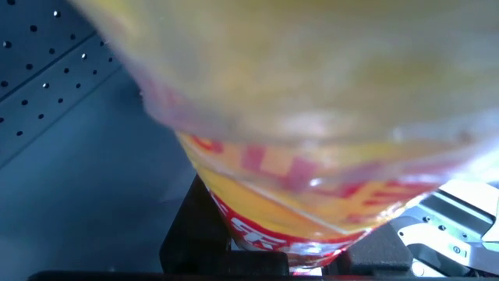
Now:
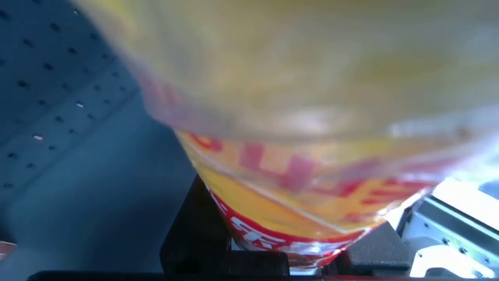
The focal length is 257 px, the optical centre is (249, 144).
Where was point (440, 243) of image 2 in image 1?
[421, 222]
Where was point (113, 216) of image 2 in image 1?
[87, 201]
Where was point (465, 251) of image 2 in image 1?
[444, 228]
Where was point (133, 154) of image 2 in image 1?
[108, 138]
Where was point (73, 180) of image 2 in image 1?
[44, 166]
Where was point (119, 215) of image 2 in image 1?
[93, 200]
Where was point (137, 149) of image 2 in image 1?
[112, 133]
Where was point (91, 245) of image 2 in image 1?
[64, 231]
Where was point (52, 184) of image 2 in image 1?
[21, 170]
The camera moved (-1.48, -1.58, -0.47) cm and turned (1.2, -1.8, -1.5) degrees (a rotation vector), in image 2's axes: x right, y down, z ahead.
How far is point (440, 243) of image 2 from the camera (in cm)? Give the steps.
In image 1: (421, 222)
Lens distortion: small
Corrected for the turn = (421, 222) rotated by (-1.2, 1.8, 1.5) degrees = (432, 234)
Parallax in y = 234 − 243 = -9 px, too small to triangulate
Estimated depth ≈ 39.8 cm
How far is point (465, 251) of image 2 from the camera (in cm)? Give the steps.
In image 1: (444, 228)
Lens distortion: small
Corrected for the turn = (444, 228) rotated by (-1.2, 1.8, 1.5) degrees = (456, 242)
Parallax in x = 456 − 465 = -9 px, too small to triangulate
Estimated depth ≈ 39.8 cm
